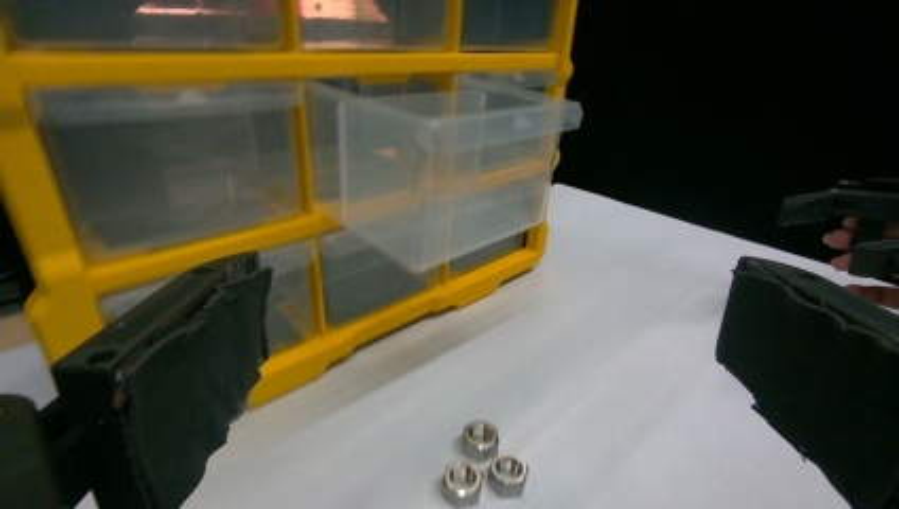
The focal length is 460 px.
Looking through the camera, the organizer at pixel (323,132) is about 260 mm away.
Width-wise, the small steel hex nut at pixel (478,433) comes in at 21 mm.
